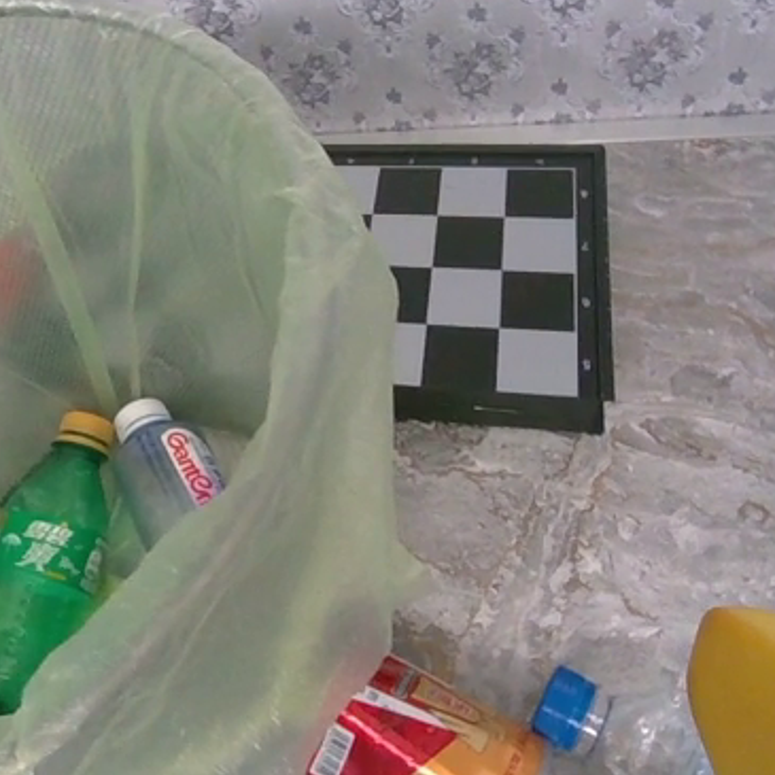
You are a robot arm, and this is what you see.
Question: In the image, is the green bottle up or down from the checkerboard card?
Answer: down

Question: Is the checkerboard card left of the robot's gripper in this frame?
Answer: no

Question: Would the green bottle need to be nudged right or left to be horizontally centred in the image?
Answer: right

